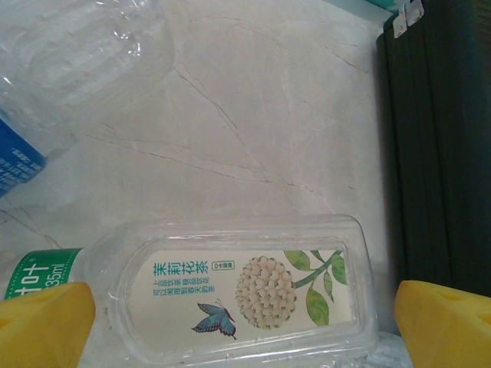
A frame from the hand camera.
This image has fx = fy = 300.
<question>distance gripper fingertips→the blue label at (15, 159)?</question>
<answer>93 millimeters.</answer>
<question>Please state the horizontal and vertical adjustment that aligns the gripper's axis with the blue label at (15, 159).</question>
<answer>Left 81 millimeters / up 34 millimeters.</answer>
